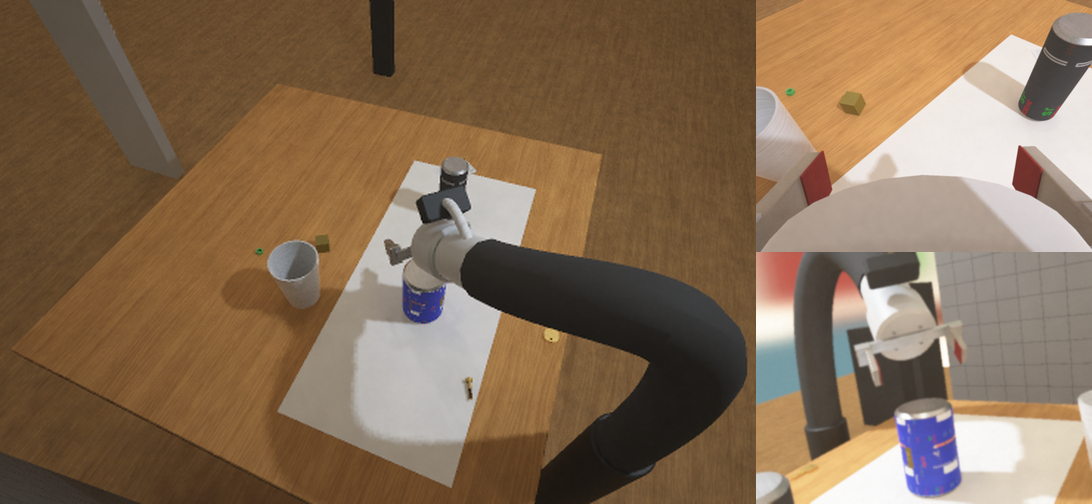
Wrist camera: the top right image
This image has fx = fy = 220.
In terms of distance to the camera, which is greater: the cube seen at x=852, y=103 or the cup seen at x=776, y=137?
Of the cube seen at x=852, y=103 and the cup seen at x=776, y=137, the one farther from the camera is the cube.
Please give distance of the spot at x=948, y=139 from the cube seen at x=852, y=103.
Straight-line distance, the spot at x=948, y=139 to the cube seen at x=852, y=103: 6.0 inches.
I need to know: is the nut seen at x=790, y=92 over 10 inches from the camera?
Yes.
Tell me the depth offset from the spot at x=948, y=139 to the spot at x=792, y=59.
From the viewpoint, the spot at x=792, y=59 is farther than the spot at x=948, y=139 by approximately 5.2 inches.
